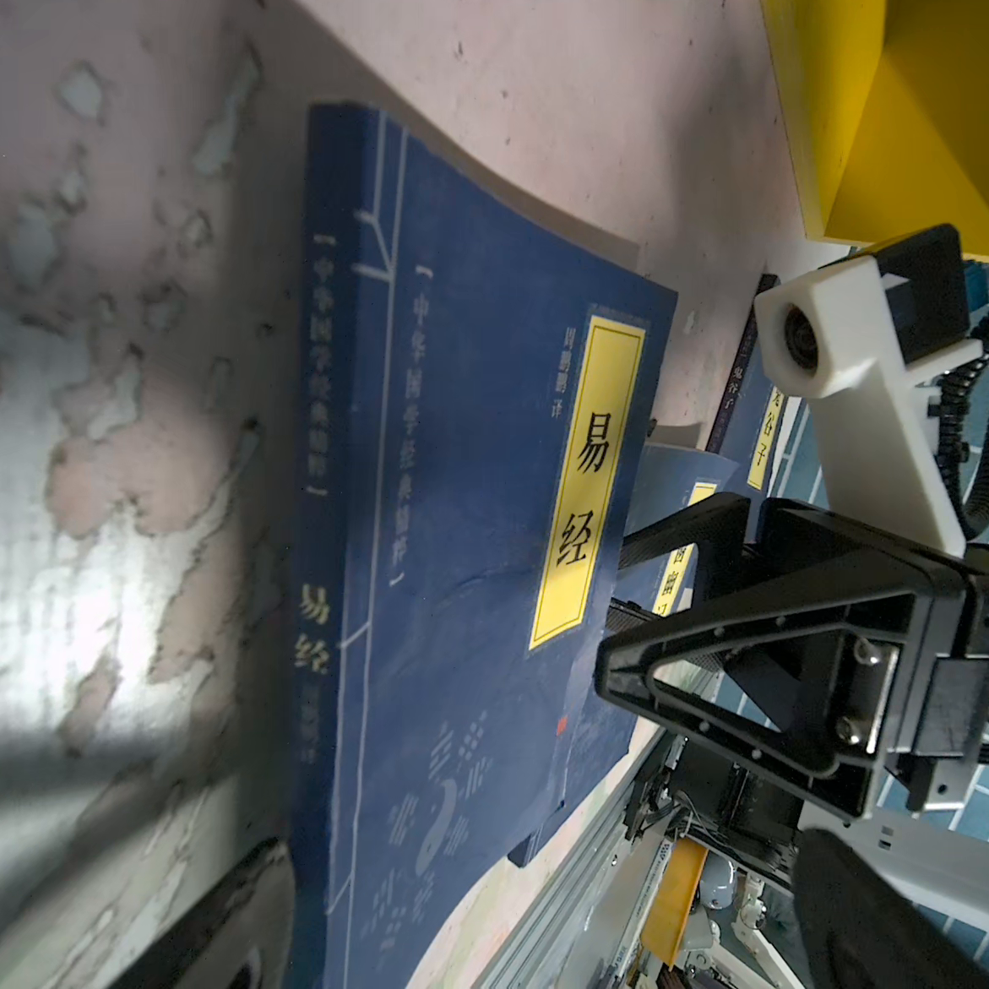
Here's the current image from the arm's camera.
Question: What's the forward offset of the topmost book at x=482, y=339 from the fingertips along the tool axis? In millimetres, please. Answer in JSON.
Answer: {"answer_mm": 39}

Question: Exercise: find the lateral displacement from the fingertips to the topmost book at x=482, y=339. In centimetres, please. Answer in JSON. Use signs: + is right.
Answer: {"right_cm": -1.1}

